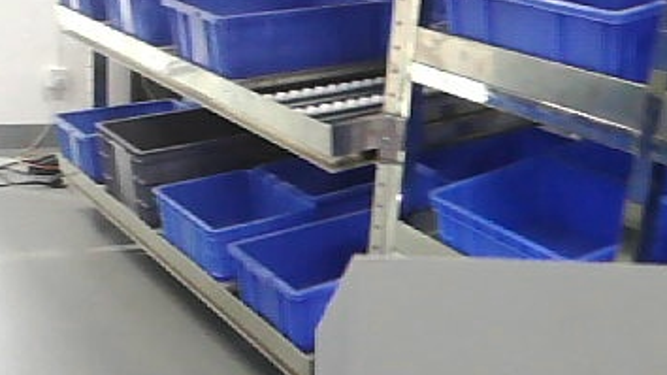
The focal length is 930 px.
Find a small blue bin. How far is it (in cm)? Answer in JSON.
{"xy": [223, 208], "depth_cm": 281.3}
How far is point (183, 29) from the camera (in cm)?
241.4
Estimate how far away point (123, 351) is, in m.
2.509
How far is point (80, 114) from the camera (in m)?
3.305
